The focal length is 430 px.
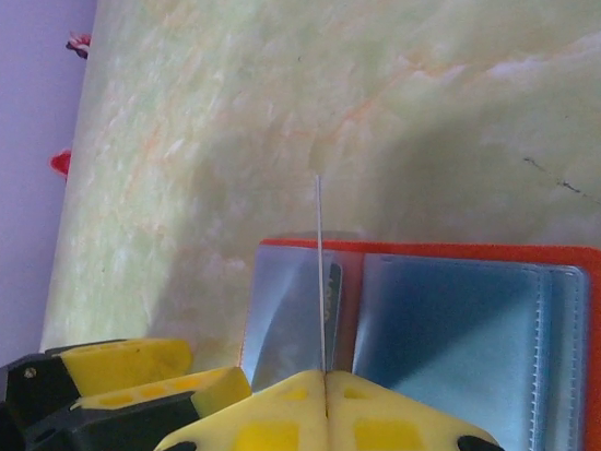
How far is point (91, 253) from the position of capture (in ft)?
1.34

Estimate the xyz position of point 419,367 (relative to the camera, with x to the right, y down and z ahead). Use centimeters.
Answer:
(3.5, 4.1, 12.2)

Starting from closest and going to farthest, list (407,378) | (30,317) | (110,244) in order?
(407,378), (110,244), (30,317)

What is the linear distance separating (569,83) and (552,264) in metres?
0.05

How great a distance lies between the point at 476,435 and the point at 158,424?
0.345 feet

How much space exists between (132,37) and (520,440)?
0.45 meters

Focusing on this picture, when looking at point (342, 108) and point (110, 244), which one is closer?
point (342, 108)

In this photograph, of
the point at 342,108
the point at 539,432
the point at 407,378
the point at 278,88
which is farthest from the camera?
the point at 278,88

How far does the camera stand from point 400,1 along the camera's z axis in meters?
0.17

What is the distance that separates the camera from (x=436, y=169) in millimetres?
141

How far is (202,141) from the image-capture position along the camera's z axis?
0.27 metres

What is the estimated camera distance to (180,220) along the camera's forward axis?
278 millimetres

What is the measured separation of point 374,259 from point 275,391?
0.241 feet

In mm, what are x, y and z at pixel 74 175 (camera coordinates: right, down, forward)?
(-263, -59, 505)

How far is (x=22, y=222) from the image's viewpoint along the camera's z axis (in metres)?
0.58

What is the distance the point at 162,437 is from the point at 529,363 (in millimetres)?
109

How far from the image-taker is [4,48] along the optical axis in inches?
22.34

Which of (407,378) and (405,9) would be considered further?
(405,9)

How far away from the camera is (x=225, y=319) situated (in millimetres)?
222

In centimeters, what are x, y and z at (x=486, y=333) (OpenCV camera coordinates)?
(4.8, 2.8, 10.6)

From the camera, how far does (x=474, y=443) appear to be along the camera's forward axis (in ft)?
0.20

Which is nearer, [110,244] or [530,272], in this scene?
[530,272]

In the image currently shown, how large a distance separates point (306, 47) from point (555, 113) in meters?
0.13
